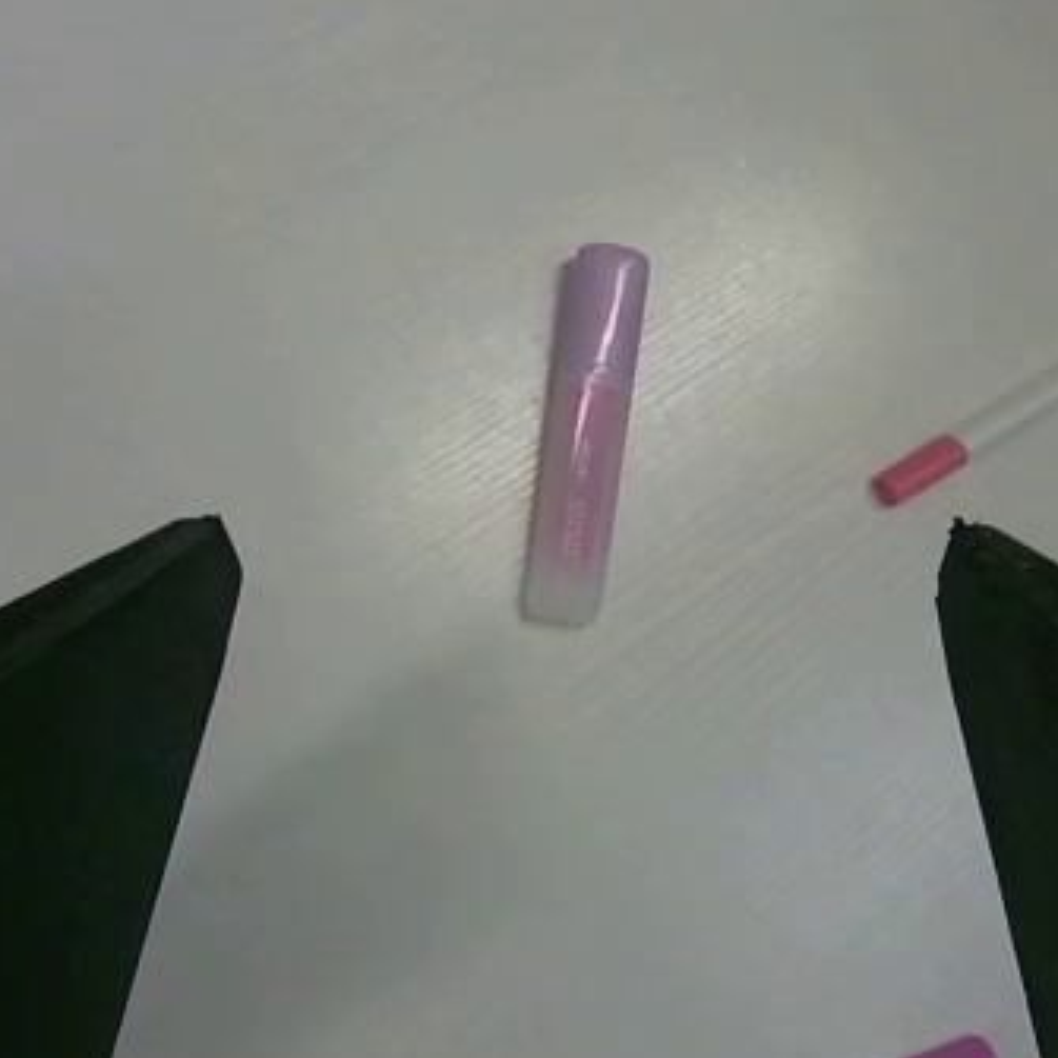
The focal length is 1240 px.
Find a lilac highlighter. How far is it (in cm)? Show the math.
Pixel: (601, 314)
Edge pixels: (560, 622), (610, 243)
Span in pixels = √((610 - 560)² + (622 - 243)²) = 382 px
Real span ≈ 11.8 cm
Distance from the camera = focal length × real span / span in pixels = 1240 × 11.8 / 382 = 38.3 cm
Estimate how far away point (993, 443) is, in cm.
42.9
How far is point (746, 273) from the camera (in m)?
0.42
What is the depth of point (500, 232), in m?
0.40
